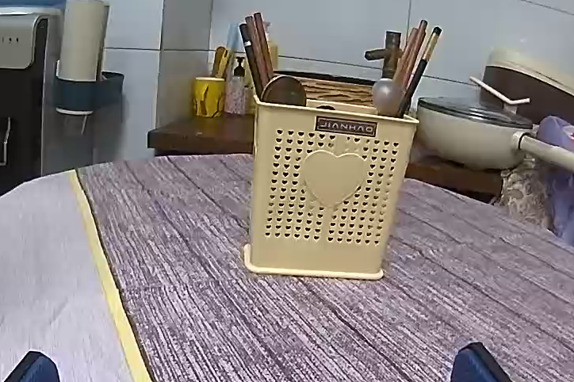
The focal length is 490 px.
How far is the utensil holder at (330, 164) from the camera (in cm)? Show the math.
True size: about 13.1 cm
Opposite edges: (252, 183), (397, 195)
Size in pixels = sqrt((397 - 252)^2 + (195 - 183)^2) = 145 px
Depth = focal length * true size / size in pixels = 490 * 13.1 / 145 = 44.3 cm
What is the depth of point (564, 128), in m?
0.91
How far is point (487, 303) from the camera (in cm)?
41.6
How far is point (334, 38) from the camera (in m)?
1.36
